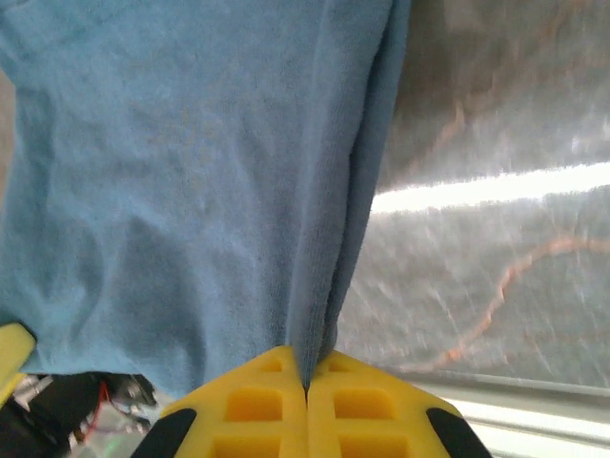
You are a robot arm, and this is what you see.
[request] Relative to the camera, is the surface at (85, 383) nearer than the surface at (381, 201)? (yes/no)
[reply] no
[request] which is deeper the surface at (225, 44) or the surface at (397, 273)
[reply] surface at (397, 273)
[request] What's the camera's distance to the surface at (166, 53) in centimeters? Digits only.
[reply] 16.7
